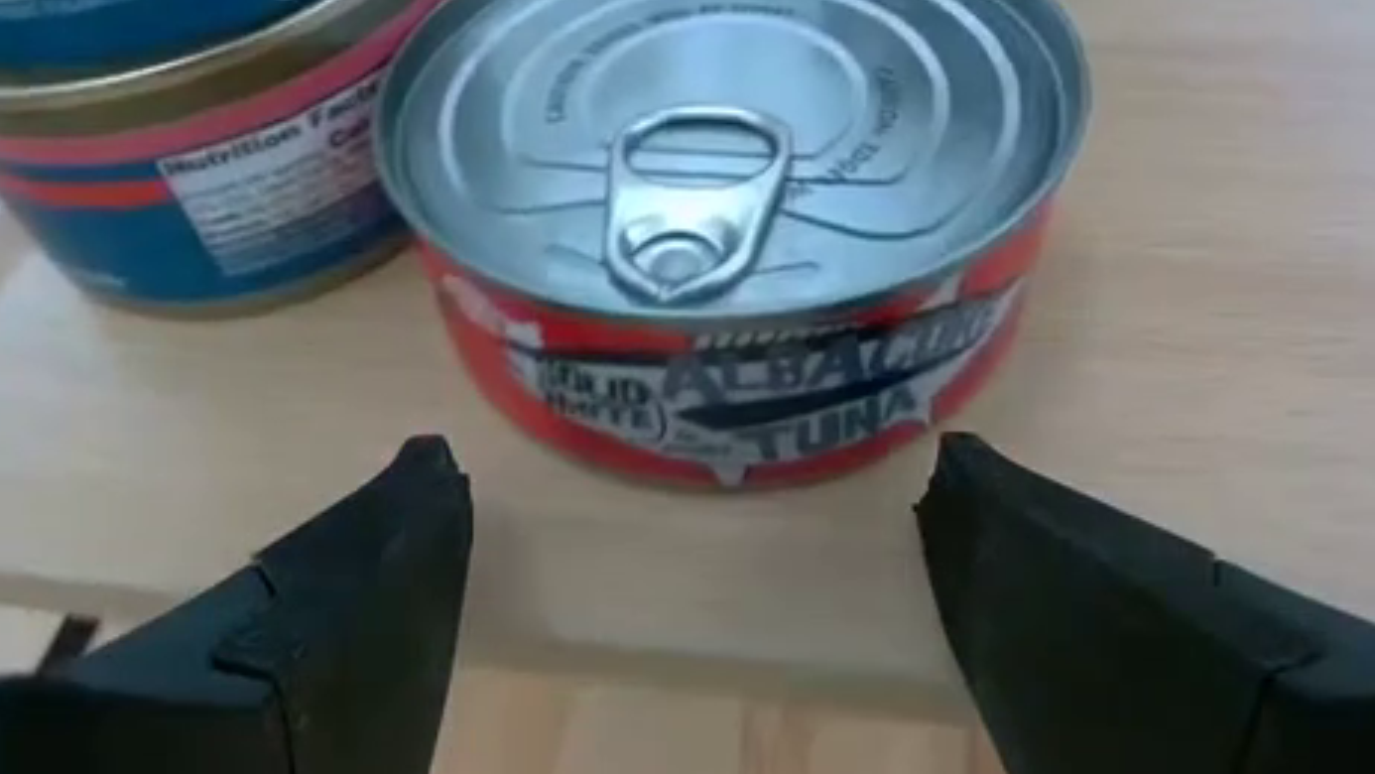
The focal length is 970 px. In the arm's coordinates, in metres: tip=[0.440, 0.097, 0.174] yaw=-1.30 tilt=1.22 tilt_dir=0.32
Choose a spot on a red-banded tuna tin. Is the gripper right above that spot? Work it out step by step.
Red-banded tuna tin: at (736, 224)
Spot straight below the gripper: (692, 490)
Offset right in the picture ≈ 0.007 m
Offset up in the picture ≈ 0.016 m
Picture right, in the arm's axes = (cos(yaw), sin(yaw)) = (cos(-1.30), sin(-1.30)) = (0.267, -0.964)
Picture up, in the arm's axes = (-sin(yaw), cos(yaw)) = (0.964, 0.267)
Move = offset right × picture right + offset up × picture up = 0.007 × (0.267, -0.964) + 0.016 × (0.964, 0.267) = (0.017, -0.002) m
Goal = tip + move = (0.440, 0.097) + (0.017, -0.002) = (0.457, 0.095) m
Length of the move = √(0.017² + (-0.002)²) = 0.017 m
Lined up (within 0.02 m)? 0.017 < 0.02, so yes
